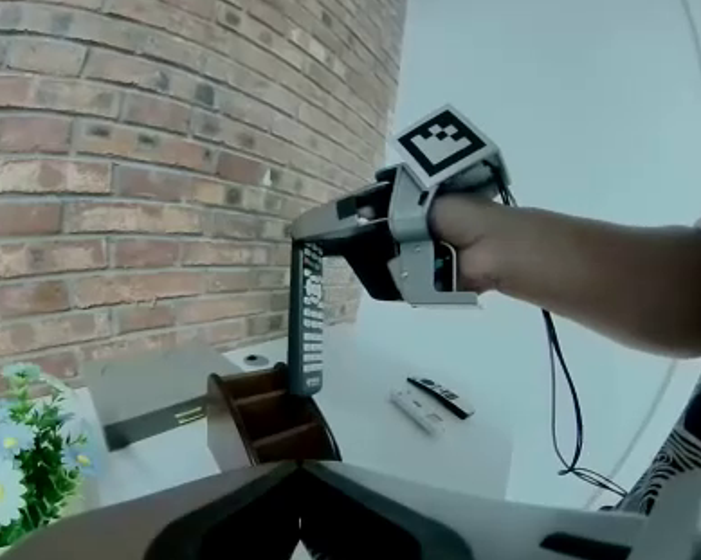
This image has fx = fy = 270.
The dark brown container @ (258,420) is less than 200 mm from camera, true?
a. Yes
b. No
b
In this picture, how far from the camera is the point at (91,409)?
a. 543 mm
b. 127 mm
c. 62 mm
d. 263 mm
d
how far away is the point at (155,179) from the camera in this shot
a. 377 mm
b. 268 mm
a
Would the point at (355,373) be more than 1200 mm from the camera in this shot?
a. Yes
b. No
b
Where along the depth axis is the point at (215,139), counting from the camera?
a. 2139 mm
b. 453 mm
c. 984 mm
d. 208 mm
b
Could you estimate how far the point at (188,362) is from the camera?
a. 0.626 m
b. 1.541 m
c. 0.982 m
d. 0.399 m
d
